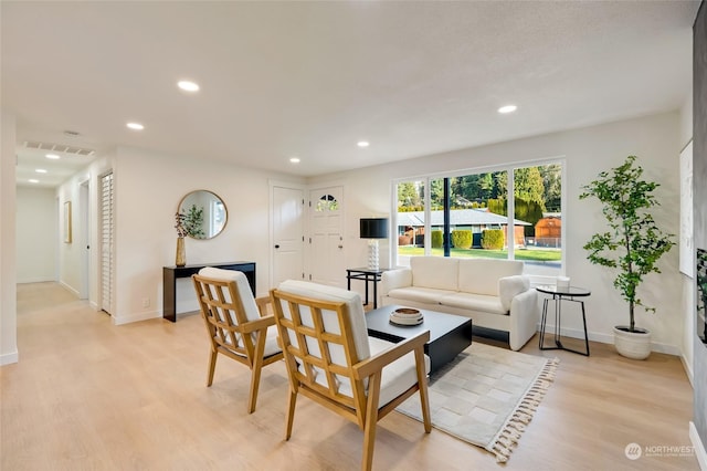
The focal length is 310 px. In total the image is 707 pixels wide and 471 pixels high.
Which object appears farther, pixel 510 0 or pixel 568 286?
pixel 568 286

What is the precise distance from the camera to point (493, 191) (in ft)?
13.9

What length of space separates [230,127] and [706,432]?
13.9ft

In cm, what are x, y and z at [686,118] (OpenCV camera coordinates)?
(291, -102, 273)

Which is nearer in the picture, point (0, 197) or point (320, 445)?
point (320, 445)

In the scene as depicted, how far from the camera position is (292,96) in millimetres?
2646

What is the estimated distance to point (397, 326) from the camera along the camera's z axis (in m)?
2.77

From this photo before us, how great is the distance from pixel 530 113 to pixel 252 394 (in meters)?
3.41

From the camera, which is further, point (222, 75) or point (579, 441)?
point (222, 75)

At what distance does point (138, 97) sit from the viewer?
264 centimetres

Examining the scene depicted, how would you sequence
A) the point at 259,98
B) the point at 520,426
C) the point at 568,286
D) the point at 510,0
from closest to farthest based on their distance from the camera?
1. the point at 510,0
2. the point at 520,426
3. the point at 259,98
4. the point at 568,286

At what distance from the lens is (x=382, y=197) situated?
209 inches

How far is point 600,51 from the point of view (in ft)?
6.54

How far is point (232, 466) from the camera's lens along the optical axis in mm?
1632

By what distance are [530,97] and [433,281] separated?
2461 mm

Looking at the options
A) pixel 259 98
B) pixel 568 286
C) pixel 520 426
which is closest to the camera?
pixel 520 426

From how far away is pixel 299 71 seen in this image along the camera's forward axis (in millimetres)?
2232

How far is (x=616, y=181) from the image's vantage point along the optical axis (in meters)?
3.08

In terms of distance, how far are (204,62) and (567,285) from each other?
12.3ft

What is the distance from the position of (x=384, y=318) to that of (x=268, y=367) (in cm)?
115

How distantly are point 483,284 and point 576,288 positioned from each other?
3.09ft

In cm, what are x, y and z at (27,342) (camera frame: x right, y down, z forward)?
(-359, 117, 344)

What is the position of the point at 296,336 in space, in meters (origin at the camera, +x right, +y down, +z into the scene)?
(-0.30, 0.53, 1.65)
